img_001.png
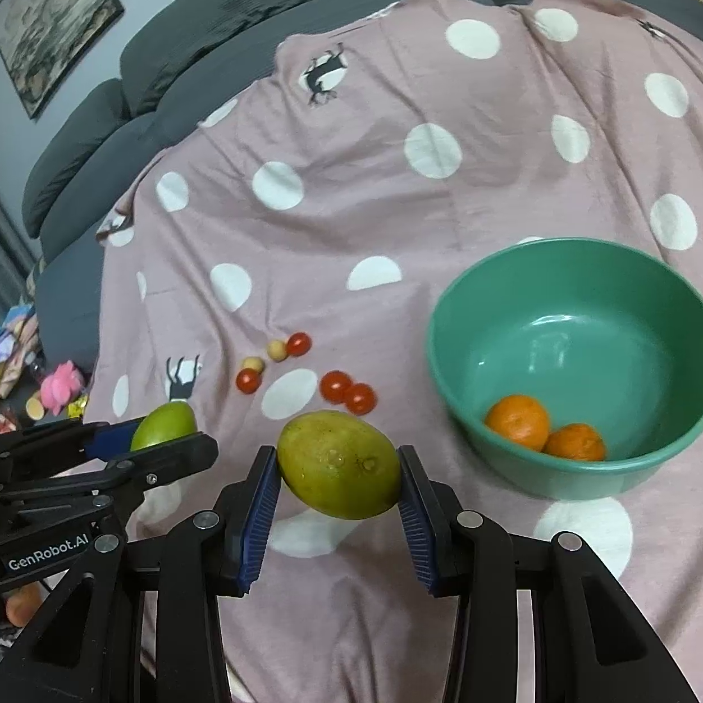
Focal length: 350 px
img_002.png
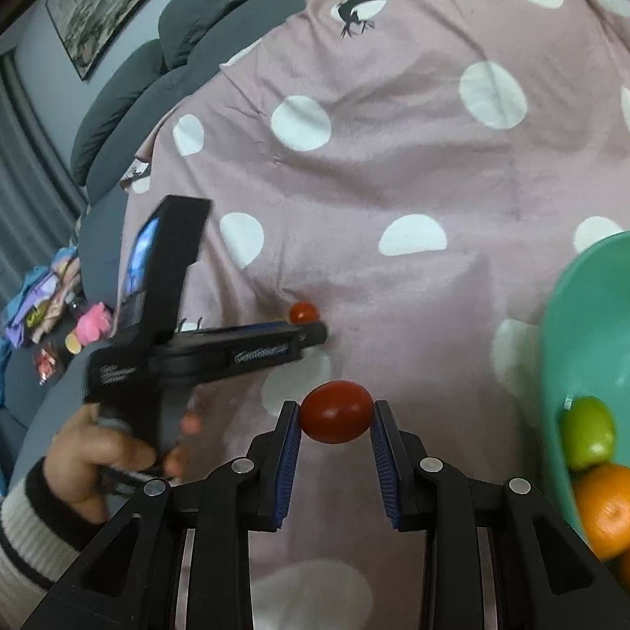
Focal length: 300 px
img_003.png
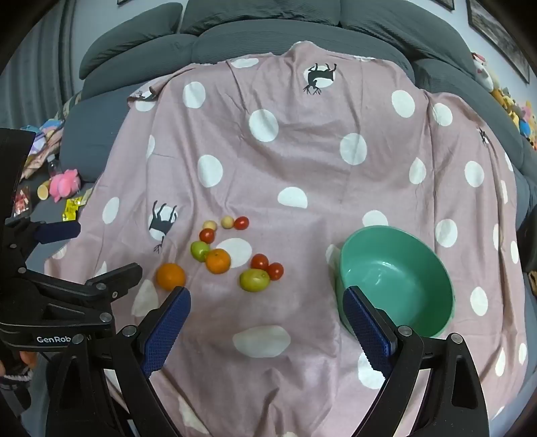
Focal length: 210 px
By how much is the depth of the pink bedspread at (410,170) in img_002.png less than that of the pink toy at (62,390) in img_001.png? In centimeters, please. 39.1 cm.
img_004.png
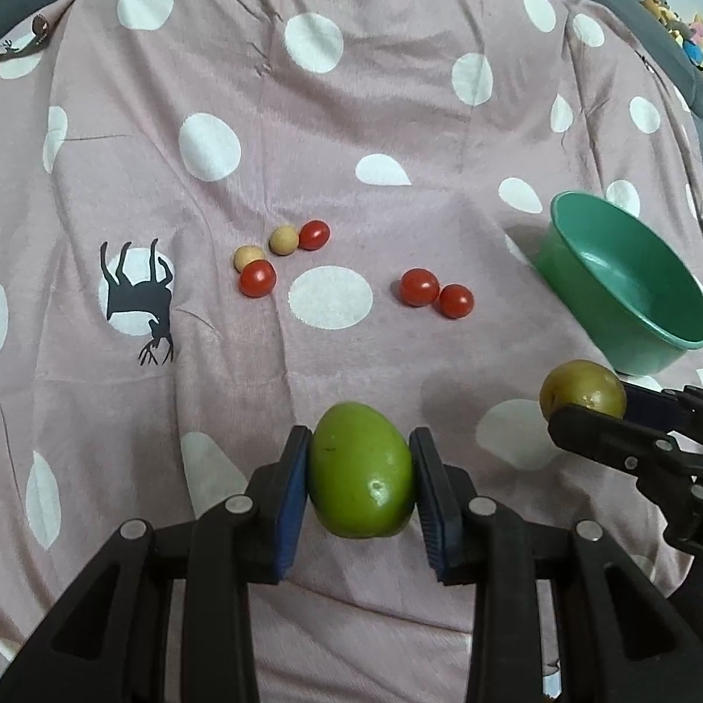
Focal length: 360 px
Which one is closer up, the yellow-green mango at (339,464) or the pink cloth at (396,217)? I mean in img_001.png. The yellow-green mango.
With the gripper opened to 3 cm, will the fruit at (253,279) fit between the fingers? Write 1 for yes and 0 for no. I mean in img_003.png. 0
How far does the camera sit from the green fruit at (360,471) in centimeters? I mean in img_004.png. 9.3 cm.
